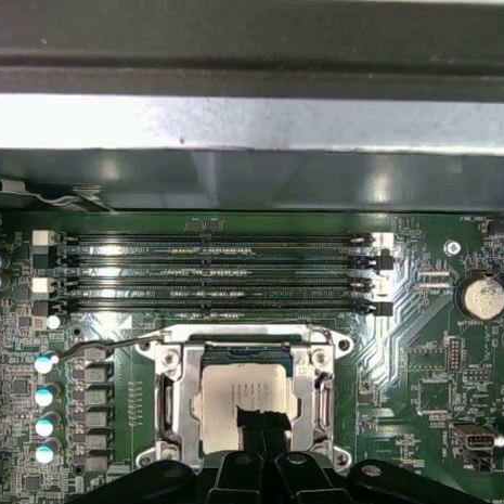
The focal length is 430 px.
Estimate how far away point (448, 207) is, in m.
0.183
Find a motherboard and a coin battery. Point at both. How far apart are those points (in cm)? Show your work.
Motherboard: at (411, 326), depth: about 20.9 cm
Coin battery: at (483, 296), depth: about 20.4 cm
Difference in the image plane: about 3.6 cm
Depth difference = 20.9 - 20.4 = 0.5 cm
Straight-line distance = sqrt(difference in the image plane^2 + depth difference^2) = sqrt(3.6^2 + 0.5^2) = 3.6 cm
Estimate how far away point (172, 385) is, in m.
0.200
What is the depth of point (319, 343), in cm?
20.4
